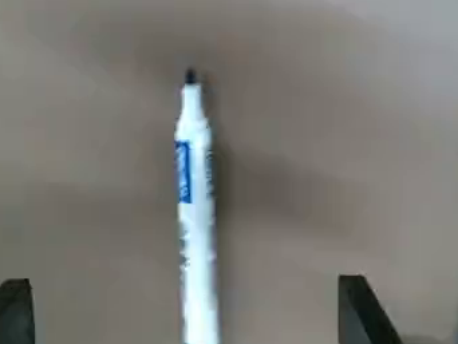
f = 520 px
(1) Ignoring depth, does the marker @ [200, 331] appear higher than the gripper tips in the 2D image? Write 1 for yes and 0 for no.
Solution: 0.
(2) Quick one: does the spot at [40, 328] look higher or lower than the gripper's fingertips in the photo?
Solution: The spot at [40, 328] is lower in the photo.
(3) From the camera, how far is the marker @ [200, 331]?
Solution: It's about 23.9 centimeters away.
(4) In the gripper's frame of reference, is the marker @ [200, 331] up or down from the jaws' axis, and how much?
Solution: The gripper should go 6.2 centimeters down.
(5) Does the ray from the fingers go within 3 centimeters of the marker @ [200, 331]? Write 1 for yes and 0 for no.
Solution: 0
